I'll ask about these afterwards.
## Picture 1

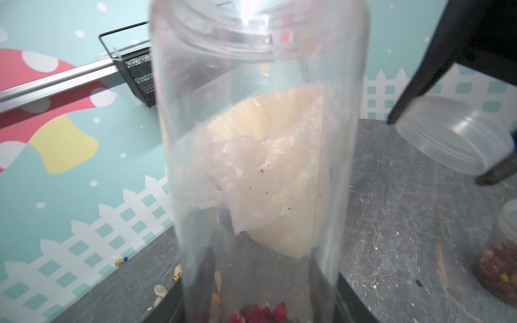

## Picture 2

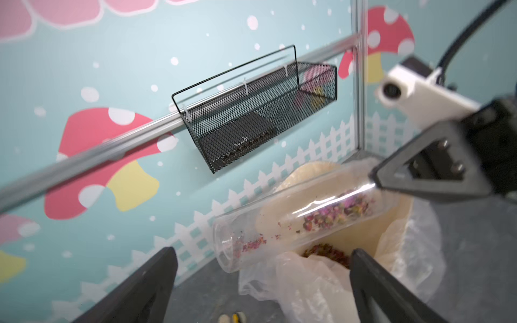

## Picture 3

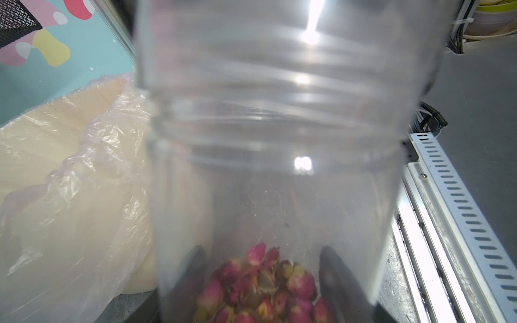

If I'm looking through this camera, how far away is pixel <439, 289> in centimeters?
23.7
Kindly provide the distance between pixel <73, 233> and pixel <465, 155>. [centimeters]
53.7
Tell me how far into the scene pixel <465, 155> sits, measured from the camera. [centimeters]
32.4
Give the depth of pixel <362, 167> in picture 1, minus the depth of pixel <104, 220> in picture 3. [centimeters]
36.9
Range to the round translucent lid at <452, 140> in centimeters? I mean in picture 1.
10.0
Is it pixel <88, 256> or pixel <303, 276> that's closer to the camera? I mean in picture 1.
pixel <303, 276>
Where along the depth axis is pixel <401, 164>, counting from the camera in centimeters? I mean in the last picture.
26.4
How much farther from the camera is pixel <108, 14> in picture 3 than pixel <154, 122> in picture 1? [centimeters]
7.8
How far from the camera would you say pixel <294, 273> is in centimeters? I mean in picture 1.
7.1
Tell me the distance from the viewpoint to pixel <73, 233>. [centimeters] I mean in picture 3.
12.3
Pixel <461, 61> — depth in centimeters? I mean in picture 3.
46.1
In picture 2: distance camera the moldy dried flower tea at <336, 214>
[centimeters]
17.9
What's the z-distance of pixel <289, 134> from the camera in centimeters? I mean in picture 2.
66.4
